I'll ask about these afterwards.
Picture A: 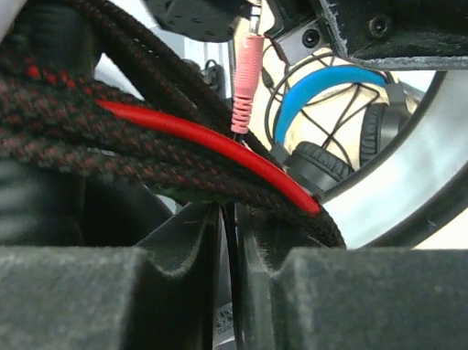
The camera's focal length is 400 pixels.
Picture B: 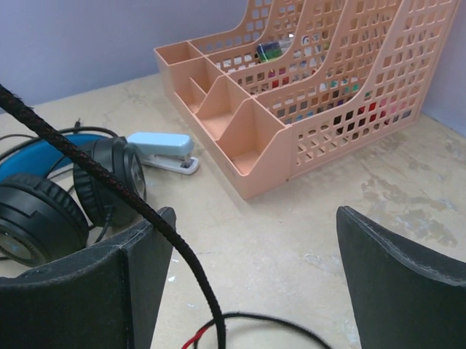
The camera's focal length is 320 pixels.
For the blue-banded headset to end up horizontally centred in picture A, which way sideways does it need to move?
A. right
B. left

B

